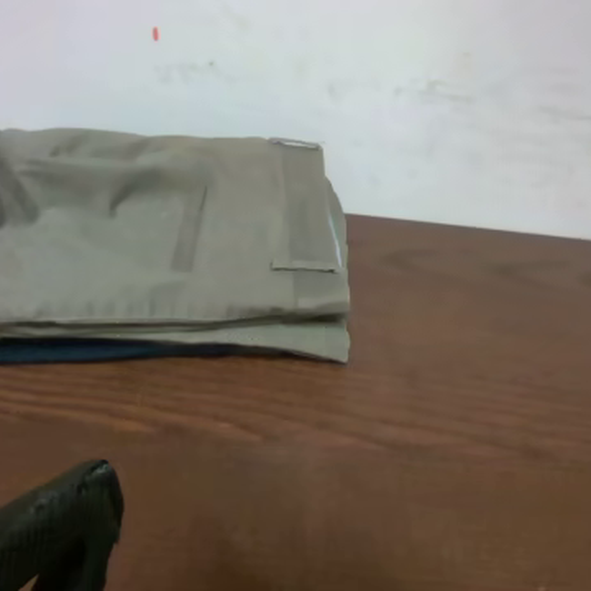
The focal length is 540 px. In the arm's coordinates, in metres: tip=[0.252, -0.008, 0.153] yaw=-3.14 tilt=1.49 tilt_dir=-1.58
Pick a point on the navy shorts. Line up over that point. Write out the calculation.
Navy shorts: pixel (45, 348)
Where the gripper would land: below the picture
Offset right in the picture ≈ -0.193 m
Offset up in the picture ≈ 0.211 m
Picture right, in the arm's axes = (cos(yaw), sin(yaw)) = (cos(-3.14), sin(-3.14)) = (-1.000, -0.002)
Picture up, in the arm's axes = (-sin(yaw), cos(yaw)) = (0.002, -1.000)
Move = offset right · picture right + offset up · picture up = -0.193 · (-1.000, -0.002) + 0.211 · (0.002, -1.000) = (0.193, -0.211) m
New position = tip + move = (0.252, -0.008) + (0.193, -0.211) = (0.445, -0.219) m
Distance to move = √(0.193² + (-0.211)²) = 0.286 m
Lined up already (within 0.02 m)? 0.286 ≥ 0.02, so no
